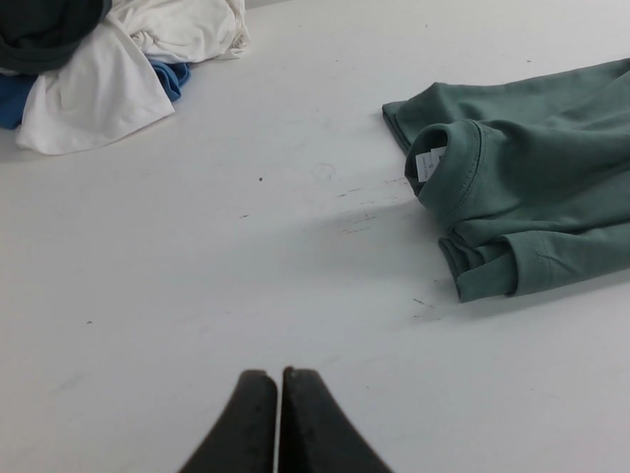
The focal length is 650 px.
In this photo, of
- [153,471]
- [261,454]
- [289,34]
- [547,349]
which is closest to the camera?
[261,454]

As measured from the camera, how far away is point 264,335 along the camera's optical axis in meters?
0.421

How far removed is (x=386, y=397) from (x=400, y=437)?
0.086 feet

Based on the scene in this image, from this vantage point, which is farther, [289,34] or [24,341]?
[289,34]

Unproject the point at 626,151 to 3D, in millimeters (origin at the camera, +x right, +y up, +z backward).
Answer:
(206, 56, -452)

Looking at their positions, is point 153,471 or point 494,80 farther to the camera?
point 494,80

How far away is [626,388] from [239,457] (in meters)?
0.358

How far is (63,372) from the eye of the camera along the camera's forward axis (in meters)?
0.406

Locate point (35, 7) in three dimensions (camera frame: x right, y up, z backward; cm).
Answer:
(-24.8, 20.4, -56.8)

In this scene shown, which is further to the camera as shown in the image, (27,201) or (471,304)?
(27,201)

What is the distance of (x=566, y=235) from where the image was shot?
0.420 meters

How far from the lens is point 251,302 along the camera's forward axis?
44.2 cm

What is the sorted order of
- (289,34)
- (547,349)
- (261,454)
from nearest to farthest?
1. (261,454)
2. (547,349)
3. (289,34)

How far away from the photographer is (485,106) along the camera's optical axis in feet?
1.875

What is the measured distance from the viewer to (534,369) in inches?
15.51

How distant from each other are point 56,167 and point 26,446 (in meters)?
0.280

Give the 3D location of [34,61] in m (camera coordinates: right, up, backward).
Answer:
(-0.253, 0.158, -0.574)

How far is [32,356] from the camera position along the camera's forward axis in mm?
417

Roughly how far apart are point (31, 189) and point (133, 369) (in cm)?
23.1

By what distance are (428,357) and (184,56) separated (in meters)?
0.414

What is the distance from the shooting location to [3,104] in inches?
24.09

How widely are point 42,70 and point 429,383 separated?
0.440m

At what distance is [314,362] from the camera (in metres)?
0.403
